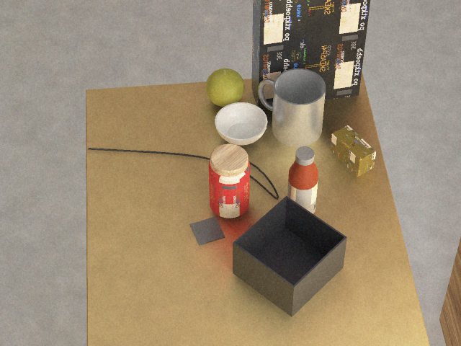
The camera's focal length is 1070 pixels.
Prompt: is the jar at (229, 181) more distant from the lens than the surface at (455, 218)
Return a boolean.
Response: false

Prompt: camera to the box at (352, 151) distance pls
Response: 1.85 m

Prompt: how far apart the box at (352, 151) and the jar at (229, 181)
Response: 0.25 m

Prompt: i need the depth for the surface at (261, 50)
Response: 1.87 m

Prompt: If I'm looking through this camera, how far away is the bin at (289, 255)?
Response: 1.76 m

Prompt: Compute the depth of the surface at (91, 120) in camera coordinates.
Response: 1.97 m

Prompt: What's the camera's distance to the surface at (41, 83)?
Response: 3.34 m

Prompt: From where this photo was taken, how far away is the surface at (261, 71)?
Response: 1.91 m

